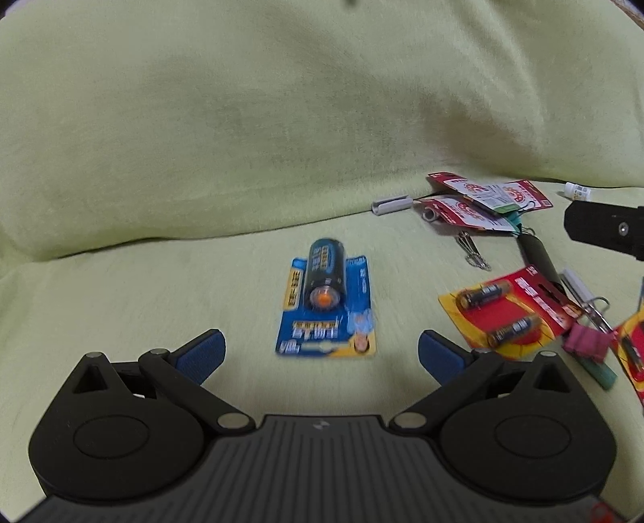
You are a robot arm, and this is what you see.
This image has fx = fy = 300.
Input: Which one's further back, the blue battery card @ (326, 336) or the green cover @ (160, 305)?
A) the green cover
B) the blue battery card
Output: A)
Input: The red-and-white tags @ (483, 198): more than 0.48 m from the lens or not?
A) Yes
B) No
Output: B)
Input: Can you estimate how far the blue battery card @ (326, 336) is from pixel (464, 337)?
A) 0.049 m
B) 0.101 m
Output: B)
Input: Which one is less deep in the scene, pixel (541, 108) or pixel (453, 40)?
A) pixel (541, 108)
B) pixel (453, 40)
Output: B)
Input: Tell me how far it is between the red-and-white tags @ (483, 198) and pixel (453, 40).
A) 0.130 m
B) 0.301 m
C) 0.198 m
Output: C)
